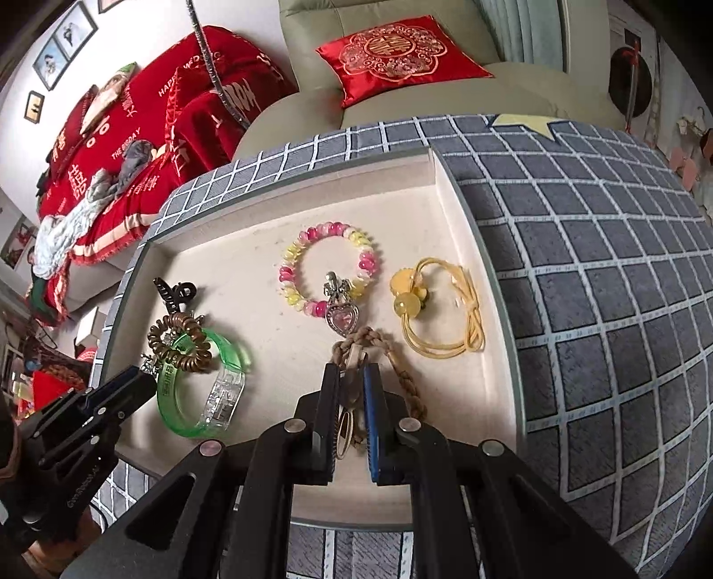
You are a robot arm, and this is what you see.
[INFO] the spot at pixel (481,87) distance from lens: 43.2 cm
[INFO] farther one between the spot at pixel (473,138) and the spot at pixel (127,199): the spot at pixel (127,199)
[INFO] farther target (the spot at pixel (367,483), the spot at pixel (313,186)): the spot at pixel (313,186)
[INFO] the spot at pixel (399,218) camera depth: 18.3 cm
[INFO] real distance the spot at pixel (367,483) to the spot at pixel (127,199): 127.1 cm
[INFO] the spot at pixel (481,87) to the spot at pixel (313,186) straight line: 58.3 cm
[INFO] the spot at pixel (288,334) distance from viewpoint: 16.2 cm
